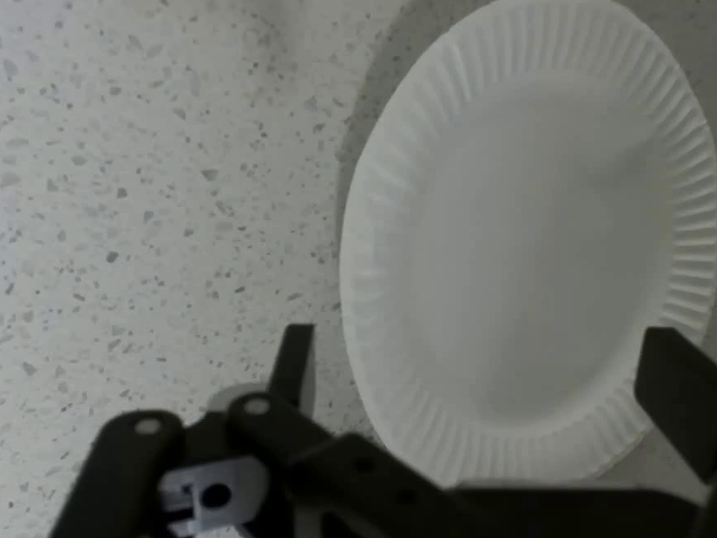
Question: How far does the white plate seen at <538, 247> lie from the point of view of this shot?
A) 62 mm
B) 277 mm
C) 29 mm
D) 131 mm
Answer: B)

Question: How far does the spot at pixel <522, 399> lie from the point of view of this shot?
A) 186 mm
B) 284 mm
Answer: B)

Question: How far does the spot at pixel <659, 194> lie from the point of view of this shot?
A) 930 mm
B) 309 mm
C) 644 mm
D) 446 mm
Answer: B)

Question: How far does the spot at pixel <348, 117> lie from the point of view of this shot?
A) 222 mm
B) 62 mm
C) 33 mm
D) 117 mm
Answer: A)

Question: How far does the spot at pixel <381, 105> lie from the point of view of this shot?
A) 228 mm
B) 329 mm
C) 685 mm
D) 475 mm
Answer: A)

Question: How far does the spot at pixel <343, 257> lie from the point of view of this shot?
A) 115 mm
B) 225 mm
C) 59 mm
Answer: B)

